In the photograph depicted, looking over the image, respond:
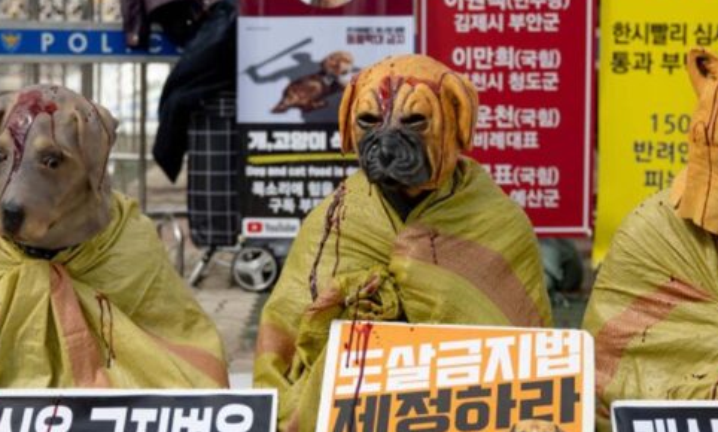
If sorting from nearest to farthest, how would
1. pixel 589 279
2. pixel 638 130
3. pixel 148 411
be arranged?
1. pixel 148 411
2. pixel 638 130
3. pixel 589 279

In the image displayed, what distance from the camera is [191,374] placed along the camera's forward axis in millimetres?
3989

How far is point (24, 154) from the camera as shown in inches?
149

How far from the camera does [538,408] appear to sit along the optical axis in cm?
352

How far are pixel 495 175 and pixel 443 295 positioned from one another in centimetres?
291

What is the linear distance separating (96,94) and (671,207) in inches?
224

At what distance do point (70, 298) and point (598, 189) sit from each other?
3.32 metres

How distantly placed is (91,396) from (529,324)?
1.15 m

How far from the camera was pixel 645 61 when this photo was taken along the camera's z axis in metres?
6.50

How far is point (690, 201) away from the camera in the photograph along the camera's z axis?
3901 mm

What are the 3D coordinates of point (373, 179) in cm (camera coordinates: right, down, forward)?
(3, -9, 393)

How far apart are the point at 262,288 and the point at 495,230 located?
3.76 metres

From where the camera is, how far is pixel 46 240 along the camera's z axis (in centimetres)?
391

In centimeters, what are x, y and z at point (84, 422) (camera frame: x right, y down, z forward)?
(-62, 47, 359)

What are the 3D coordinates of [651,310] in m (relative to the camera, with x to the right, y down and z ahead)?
(0.71, 0.23, 3.93)

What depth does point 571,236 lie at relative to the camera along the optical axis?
22.7 feet

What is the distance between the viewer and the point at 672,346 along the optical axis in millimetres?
3863

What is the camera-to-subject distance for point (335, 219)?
13.4 feet

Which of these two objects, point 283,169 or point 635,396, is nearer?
point 635,396

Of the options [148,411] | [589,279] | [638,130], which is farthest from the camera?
[589,279]

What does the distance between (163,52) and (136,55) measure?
15cm

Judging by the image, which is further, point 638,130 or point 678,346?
point 638,130

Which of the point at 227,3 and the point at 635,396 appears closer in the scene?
the point at 635,396
